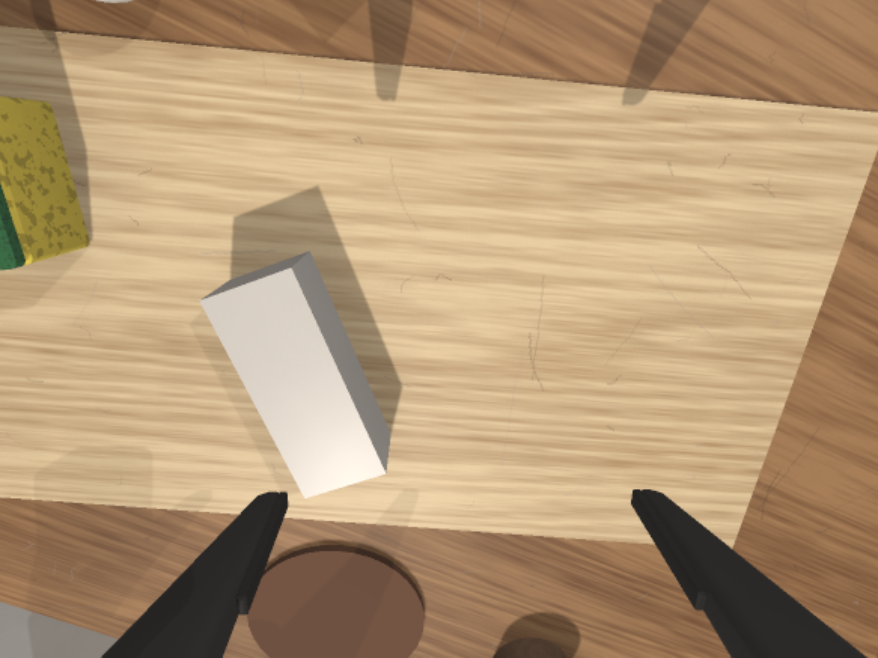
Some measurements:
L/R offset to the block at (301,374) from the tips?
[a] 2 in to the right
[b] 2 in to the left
[b] 2 in to the left
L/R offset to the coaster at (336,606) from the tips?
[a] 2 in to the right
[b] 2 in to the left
[b] 2 in to the left
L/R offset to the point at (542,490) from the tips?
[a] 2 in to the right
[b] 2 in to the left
[a] 2 in to the right
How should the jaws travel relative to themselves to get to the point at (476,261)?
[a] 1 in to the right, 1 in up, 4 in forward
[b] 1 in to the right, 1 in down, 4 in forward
[a] 1 in to the right, 1 in up, 4 in forward
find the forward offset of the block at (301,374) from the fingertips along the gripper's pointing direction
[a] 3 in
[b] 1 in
[a] 3 in
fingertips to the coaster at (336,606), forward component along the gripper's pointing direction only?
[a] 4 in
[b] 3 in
[a] 4 in
